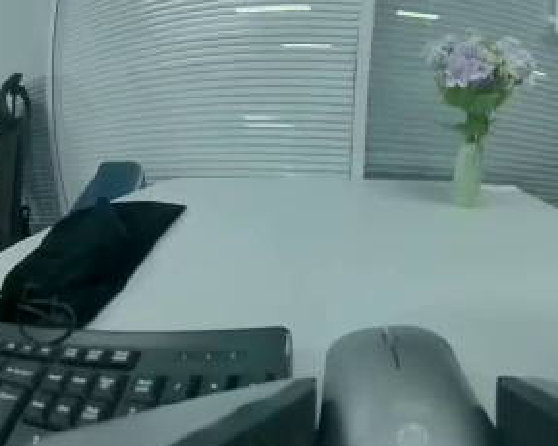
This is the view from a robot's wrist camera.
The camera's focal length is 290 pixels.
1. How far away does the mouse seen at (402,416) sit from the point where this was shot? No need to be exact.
7 cm.
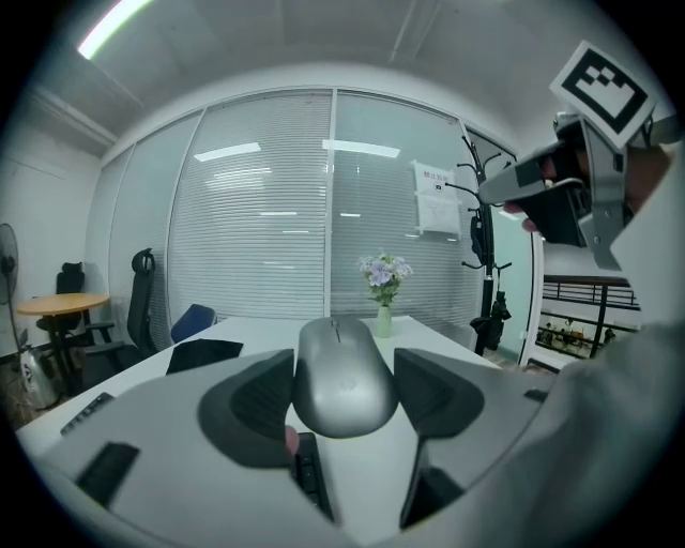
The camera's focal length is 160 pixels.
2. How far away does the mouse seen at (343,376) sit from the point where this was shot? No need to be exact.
7 cm.
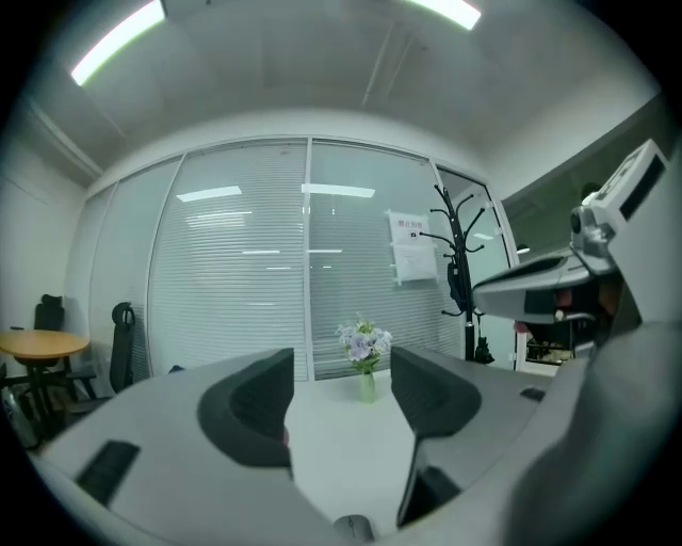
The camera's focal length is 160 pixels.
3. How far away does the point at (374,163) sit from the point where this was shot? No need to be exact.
108 cm.
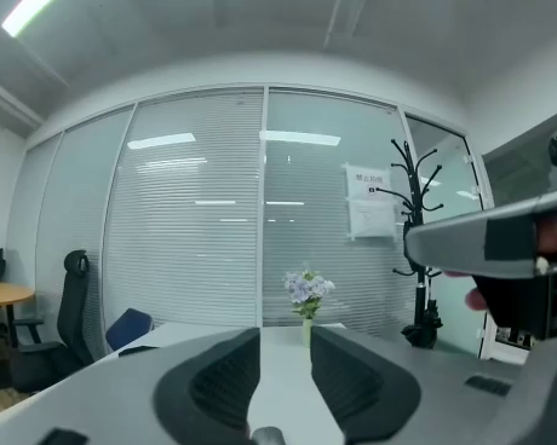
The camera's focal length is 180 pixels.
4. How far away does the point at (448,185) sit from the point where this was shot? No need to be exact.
119 cm.
